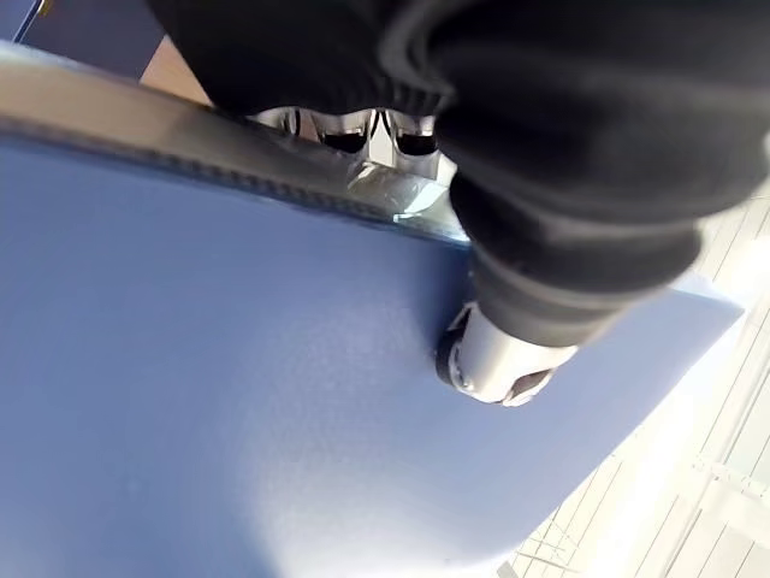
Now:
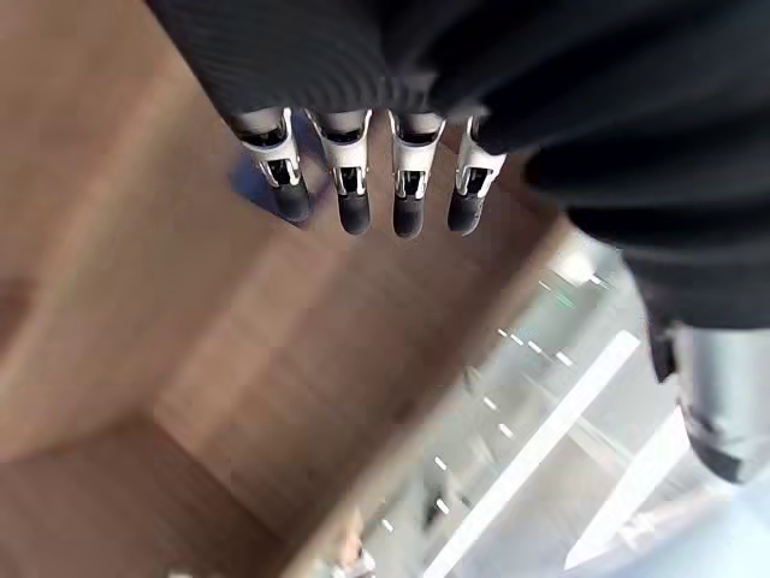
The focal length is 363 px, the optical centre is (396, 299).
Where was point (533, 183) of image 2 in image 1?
on the gripper
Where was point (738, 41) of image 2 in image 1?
on the gripper
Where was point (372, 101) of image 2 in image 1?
on the gripper
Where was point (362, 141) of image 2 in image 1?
moved
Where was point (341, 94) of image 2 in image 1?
on the gripper
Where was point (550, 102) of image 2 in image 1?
on the gripper
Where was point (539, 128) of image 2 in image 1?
on the gripper
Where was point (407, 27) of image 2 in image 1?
on the gripper
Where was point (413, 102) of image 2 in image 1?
on the gripper
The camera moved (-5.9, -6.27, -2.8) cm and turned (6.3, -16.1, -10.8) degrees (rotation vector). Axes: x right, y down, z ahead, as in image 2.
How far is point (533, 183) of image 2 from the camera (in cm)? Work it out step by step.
In image 1: it moves with the camera, so can't triangulate
Depth ~ 8.0 cm
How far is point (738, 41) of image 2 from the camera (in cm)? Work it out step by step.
In image 1: it moves with the camera, so can't triangulate
Depth ~ 3.4 cm
